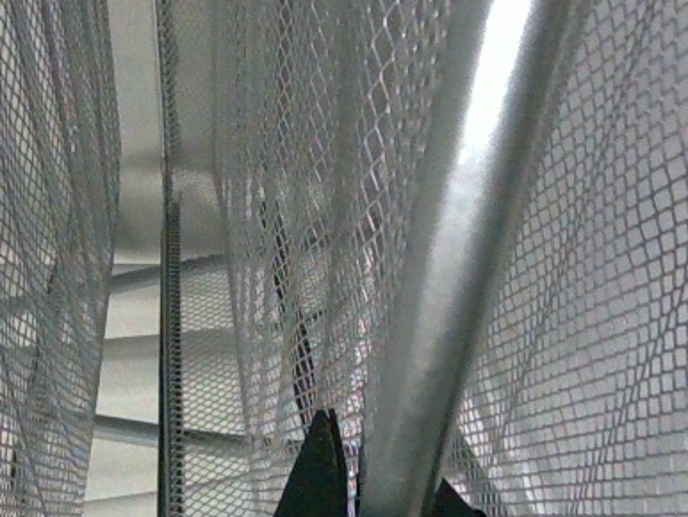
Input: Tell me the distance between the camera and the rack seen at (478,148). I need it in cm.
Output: 6.1
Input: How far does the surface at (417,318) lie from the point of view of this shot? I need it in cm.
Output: 6.5
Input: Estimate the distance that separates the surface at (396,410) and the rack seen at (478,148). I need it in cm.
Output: 2.6
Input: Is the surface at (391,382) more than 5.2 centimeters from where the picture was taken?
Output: Yes
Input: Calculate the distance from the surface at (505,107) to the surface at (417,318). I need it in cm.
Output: 2.0
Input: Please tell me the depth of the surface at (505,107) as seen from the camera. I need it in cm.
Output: 6.0
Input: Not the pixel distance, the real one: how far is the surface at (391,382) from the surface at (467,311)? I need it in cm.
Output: 1.0
